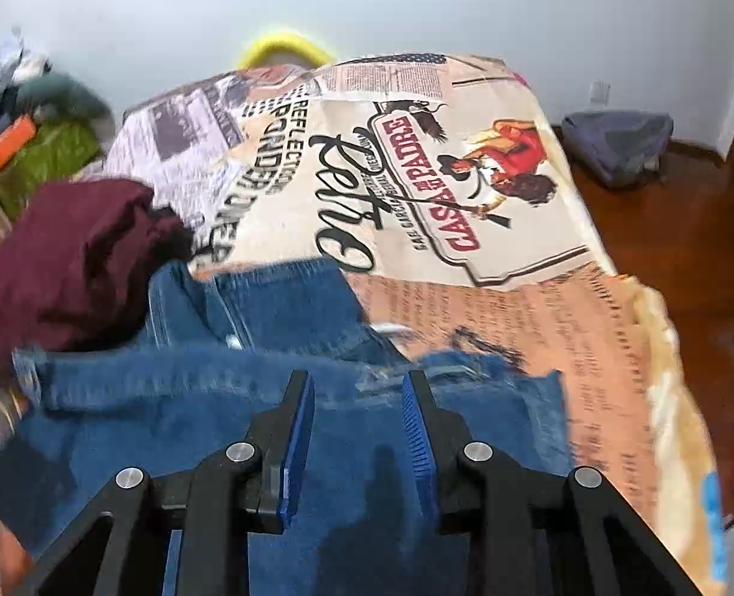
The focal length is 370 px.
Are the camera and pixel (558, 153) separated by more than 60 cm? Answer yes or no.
no
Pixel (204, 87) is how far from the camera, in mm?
554 mm
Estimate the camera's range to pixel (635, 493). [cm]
15.4 cm
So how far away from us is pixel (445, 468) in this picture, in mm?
74 mm
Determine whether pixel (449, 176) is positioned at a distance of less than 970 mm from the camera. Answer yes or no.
yes
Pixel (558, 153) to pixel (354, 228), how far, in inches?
13.6 in
